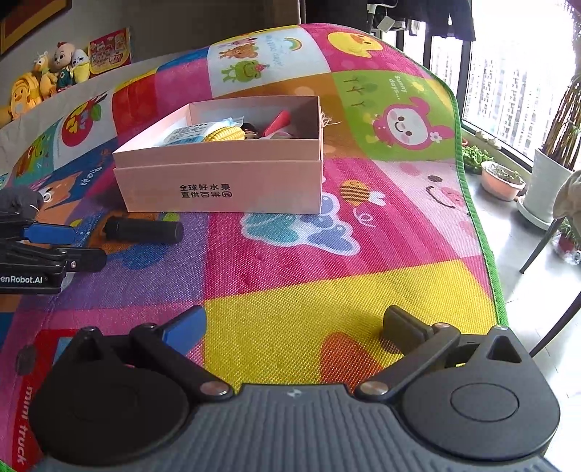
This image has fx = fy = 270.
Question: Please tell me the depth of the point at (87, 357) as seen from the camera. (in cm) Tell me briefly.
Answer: The estimated depth of the point at (87, 357) from the camera is 6.4 cm.

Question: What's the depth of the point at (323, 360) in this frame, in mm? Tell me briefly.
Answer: From where the picture was taken, the point at (323, 360) is about 135 mm away.

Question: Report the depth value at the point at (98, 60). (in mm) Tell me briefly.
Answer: The point at (98, 60) appears at a camera distance of 839 mm.

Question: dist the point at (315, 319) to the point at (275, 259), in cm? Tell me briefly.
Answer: A string stretched from the point at (315, 319) to the point at (275, 259) would measure 5.9 cm.

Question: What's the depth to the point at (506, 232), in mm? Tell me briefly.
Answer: The point at (506, 232) lies at roughly 1123 mm from the camera.

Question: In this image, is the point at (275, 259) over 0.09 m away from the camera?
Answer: yes

